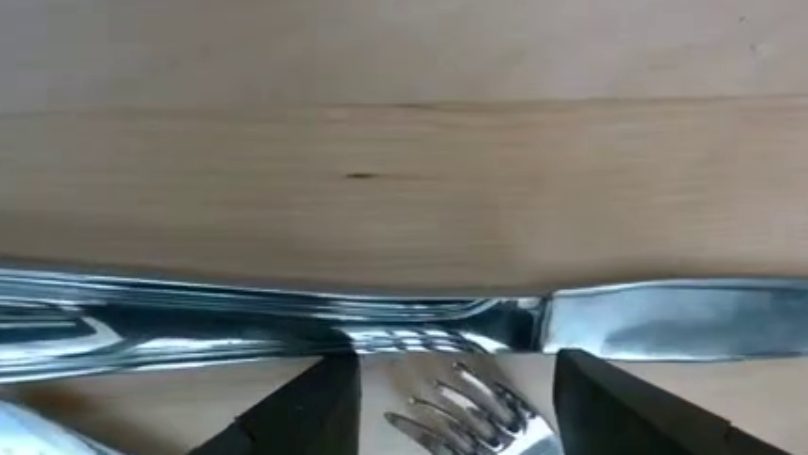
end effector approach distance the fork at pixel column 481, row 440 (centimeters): 0.6
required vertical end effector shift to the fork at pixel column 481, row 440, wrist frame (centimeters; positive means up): -1.9
